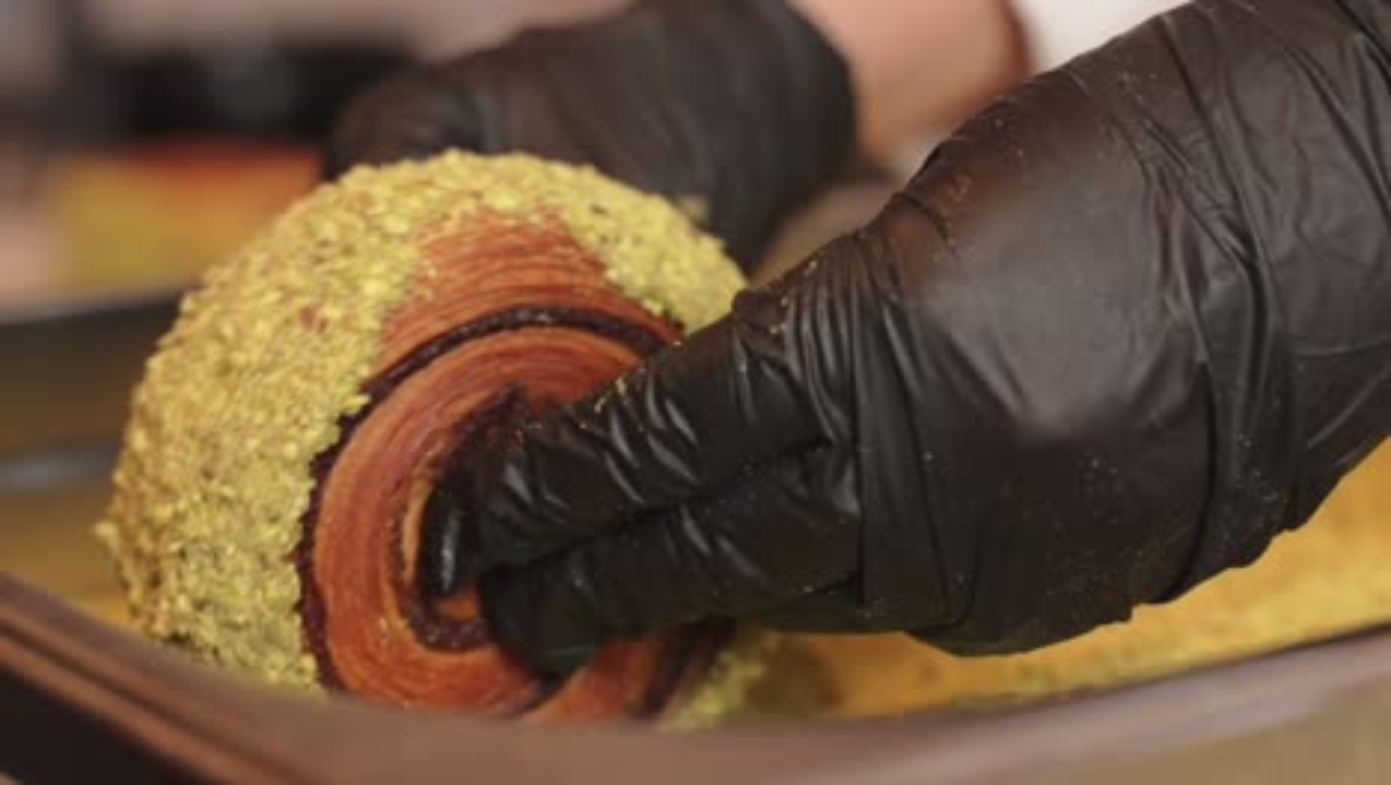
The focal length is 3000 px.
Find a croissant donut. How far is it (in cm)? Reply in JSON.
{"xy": [384, 411], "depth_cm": 46.6}
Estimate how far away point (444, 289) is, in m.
0.469
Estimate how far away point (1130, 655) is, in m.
0.534
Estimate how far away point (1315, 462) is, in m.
0.459
